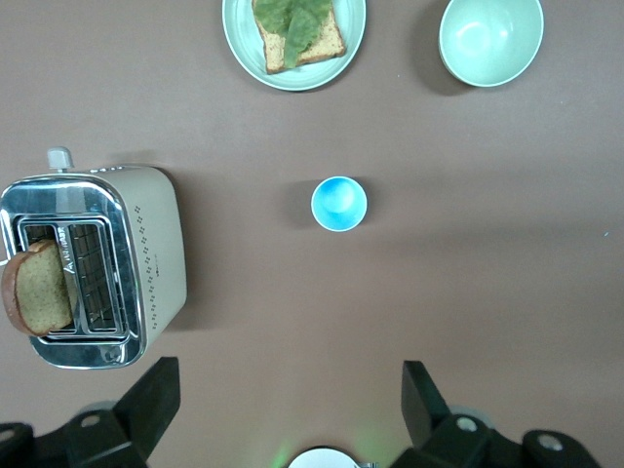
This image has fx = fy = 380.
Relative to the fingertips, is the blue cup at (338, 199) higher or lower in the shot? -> In the shot, the blue cup at (338, 199) appears higher than the fingertips.
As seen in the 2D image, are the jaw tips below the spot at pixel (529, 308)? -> Yes.
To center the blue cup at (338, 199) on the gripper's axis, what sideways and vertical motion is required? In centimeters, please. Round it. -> The gripper should go 5 centimeters right and 8 centimeters up.
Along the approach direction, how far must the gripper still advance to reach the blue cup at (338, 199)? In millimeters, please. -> 434 millimeters from the fingertips.
